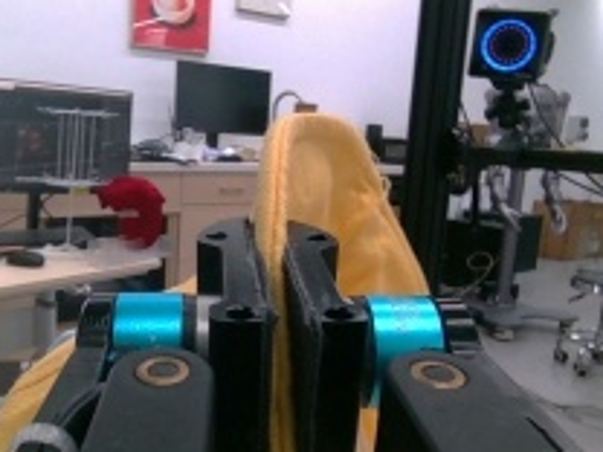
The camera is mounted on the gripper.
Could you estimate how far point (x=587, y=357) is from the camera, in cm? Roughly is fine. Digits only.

329

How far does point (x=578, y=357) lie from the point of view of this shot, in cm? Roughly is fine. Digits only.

327

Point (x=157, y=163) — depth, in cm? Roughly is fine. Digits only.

293

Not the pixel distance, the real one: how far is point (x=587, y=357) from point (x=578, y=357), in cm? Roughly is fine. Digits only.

5

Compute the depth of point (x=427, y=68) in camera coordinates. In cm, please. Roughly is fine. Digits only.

147

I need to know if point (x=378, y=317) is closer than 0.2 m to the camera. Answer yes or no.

yes

